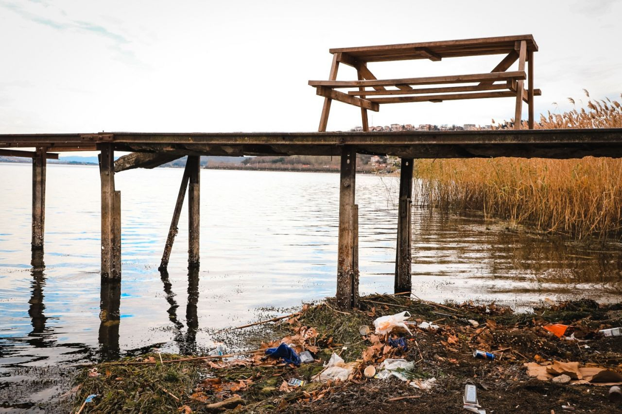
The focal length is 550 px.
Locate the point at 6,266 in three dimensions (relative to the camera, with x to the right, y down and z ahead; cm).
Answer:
(-664, 130, 1190)

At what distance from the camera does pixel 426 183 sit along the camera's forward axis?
22.8 meters

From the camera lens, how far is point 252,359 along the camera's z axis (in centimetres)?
566

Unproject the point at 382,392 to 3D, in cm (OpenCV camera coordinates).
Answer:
(56, 146, 427)

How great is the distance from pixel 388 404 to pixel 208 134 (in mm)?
5194

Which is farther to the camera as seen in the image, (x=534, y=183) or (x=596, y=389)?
(x=534, y=183)

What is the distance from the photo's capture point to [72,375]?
18.2 feet

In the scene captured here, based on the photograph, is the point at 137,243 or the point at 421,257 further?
the point at 137,243

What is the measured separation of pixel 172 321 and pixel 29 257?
713 centimetres

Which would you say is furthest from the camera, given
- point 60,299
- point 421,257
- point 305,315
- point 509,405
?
point 421,257

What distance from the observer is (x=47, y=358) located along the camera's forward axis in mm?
6160

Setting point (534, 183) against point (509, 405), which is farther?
point (534, 183)

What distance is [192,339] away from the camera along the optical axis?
6863 mm

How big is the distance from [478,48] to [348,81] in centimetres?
180

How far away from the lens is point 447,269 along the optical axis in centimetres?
1162

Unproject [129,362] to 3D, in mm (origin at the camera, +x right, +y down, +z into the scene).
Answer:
(-1843, 1580, 5523)

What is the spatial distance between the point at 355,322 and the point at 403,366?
1746mm

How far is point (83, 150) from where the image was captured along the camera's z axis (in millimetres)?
12961

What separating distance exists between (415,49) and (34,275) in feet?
28.3

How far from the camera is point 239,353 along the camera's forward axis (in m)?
5.96

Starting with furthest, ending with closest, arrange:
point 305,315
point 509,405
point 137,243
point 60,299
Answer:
point 137,243
point 60,299
point 305,315
point 509,405

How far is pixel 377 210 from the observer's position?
989 inches

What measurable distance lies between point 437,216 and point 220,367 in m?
15.9
